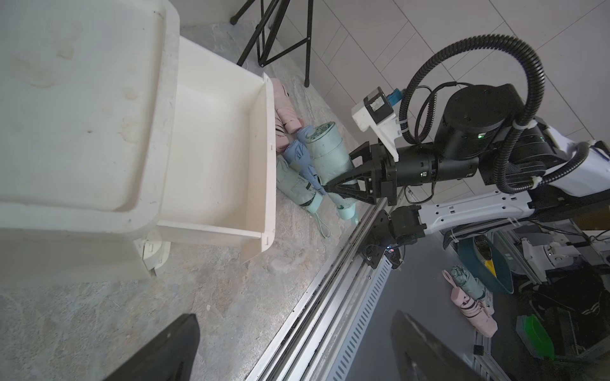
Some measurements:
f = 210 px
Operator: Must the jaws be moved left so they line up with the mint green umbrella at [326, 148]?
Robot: no
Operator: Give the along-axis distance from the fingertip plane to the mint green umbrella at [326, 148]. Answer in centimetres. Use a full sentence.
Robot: The gripper's remaining advance to be level with the mint green umbrella at [326, 148] is 27 cm.
